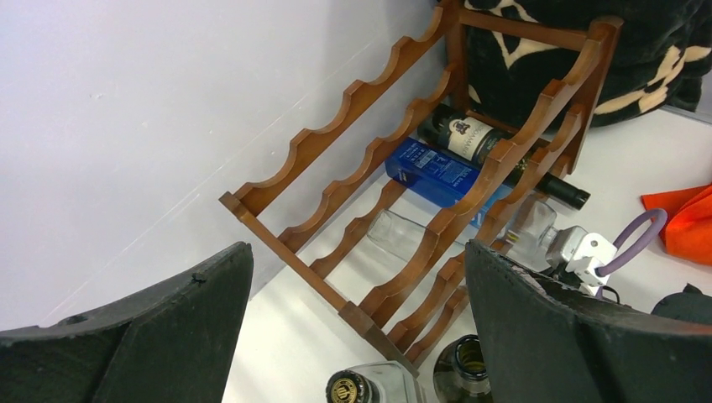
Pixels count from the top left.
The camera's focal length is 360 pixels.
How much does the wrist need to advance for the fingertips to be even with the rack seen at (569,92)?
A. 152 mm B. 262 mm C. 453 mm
B
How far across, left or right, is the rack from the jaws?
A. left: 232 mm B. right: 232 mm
B
